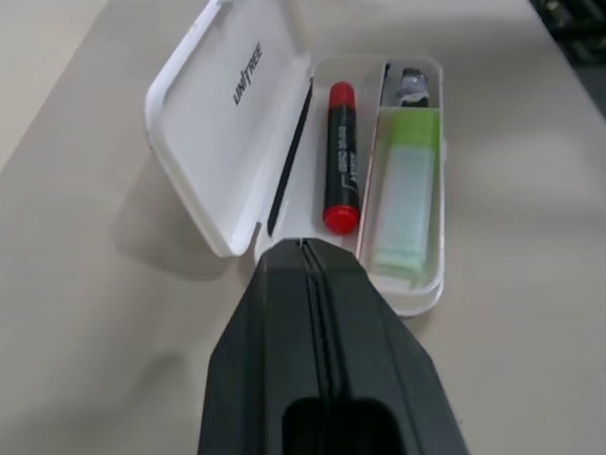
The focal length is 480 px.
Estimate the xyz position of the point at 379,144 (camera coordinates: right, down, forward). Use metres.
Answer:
(0.045, -0.049, 0.288)

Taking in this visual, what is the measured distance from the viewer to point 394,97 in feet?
1.041

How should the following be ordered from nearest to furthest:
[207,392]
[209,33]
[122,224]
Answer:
[207,392]
[209,33]
[122,224]

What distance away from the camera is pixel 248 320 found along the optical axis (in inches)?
2.80

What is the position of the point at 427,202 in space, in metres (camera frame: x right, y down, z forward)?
(0.065, -0.013, 0.255)

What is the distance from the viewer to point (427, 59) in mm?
337

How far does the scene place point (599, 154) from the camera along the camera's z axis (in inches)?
10.92

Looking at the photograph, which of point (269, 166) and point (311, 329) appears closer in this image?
point (311, 329)

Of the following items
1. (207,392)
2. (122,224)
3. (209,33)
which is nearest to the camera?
(207,392)

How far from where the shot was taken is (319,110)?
0.320m

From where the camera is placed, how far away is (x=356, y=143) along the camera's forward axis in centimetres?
28.7

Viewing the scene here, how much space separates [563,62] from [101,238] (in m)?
0.324

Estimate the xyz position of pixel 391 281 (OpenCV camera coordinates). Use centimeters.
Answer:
(4.2, 2.6, 23.1)

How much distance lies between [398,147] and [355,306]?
0.221m

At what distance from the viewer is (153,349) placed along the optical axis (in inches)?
8.72

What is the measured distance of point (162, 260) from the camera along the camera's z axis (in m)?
0.254

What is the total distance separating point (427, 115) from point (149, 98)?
18.0 centimetres

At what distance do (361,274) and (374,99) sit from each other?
0.863 feet

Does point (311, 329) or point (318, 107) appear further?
point (318, 107)

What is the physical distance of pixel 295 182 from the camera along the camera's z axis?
276 mm

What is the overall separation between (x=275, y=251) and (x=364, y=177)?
0.197 metres

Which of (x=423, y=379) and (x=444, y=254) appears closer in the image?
(x=423, y=379)
